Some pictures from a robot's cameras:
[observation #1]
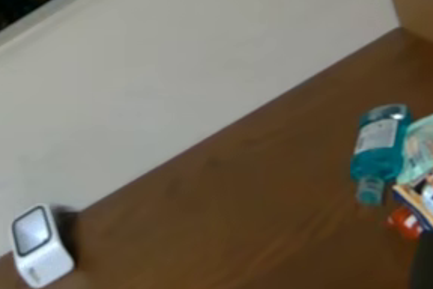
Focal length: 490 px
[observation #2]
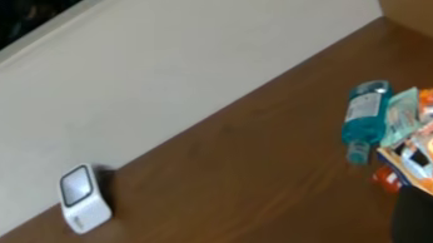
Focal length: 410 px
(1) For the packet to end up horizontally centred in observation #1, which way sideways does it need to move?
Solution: left
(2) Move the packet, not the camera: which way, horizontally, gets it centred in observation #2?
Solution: left
